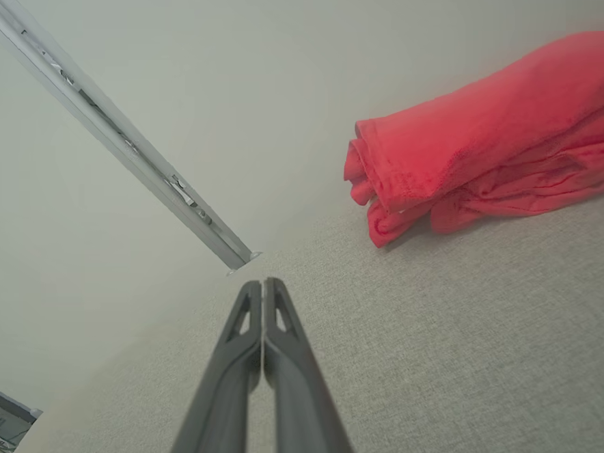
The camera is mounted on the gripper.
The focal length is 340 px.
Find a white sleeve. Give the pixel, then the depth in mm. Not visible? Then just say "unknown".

unknown

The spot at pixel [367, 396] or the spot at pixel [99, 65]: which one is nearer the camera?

The spot at pixel [367, 396].

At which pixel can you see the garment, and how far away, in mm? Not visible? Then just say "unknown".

[512, 131], 232mm

